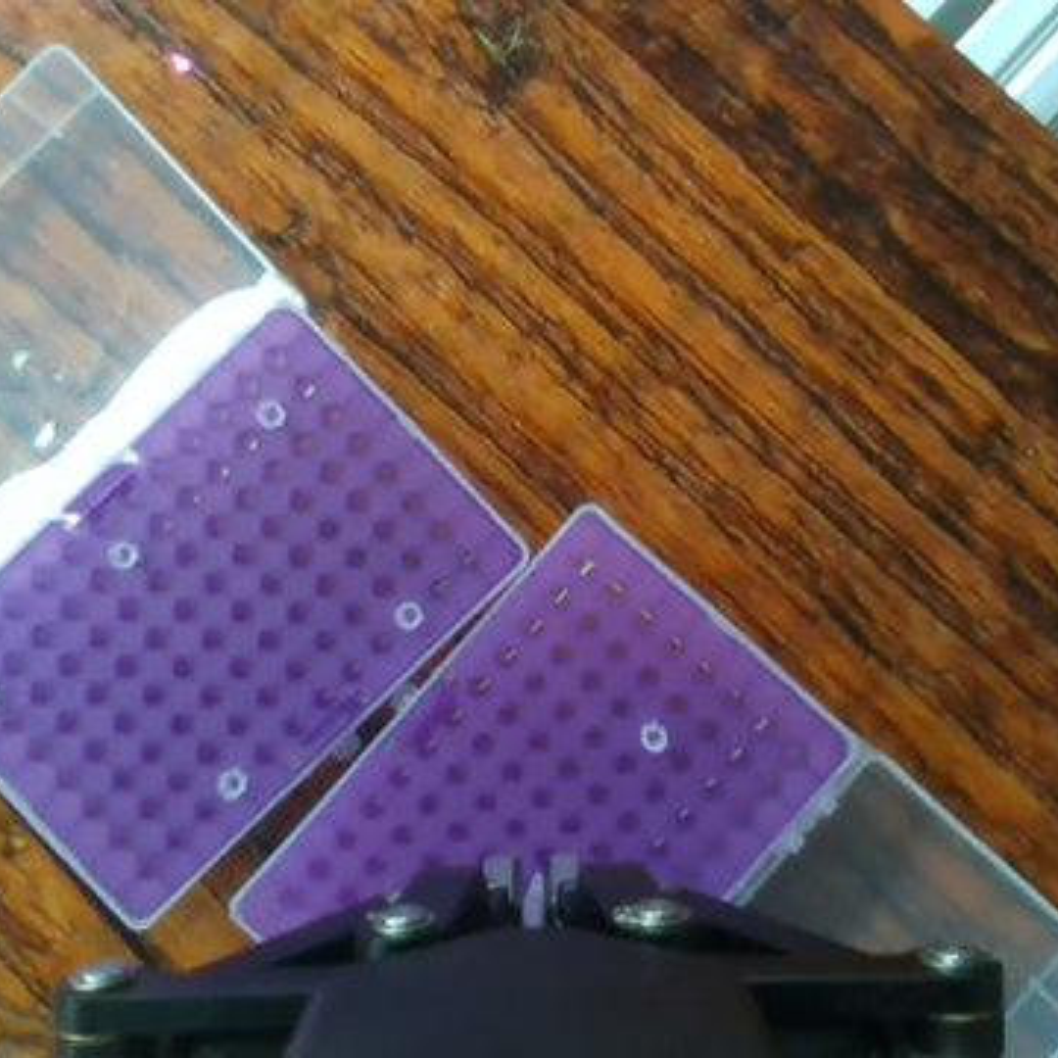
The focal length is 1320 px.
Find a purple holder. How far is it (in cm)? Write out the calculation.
Location: (157, 665)
Opposite edges: (12, 803), (413, 427)
Size in pixels = sqrt((413 - 12)^2 + (803 - 427)^2) = 550 px
Real size: about 12.2 cm
Distance from the camera = focal length * real size / size in pixels = 1320 * 12.2 / 550 = 29.3 cm
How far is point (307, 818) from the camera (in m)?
0.30
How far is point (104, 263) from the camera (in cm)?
34.4
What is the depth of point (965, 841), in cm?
33.8
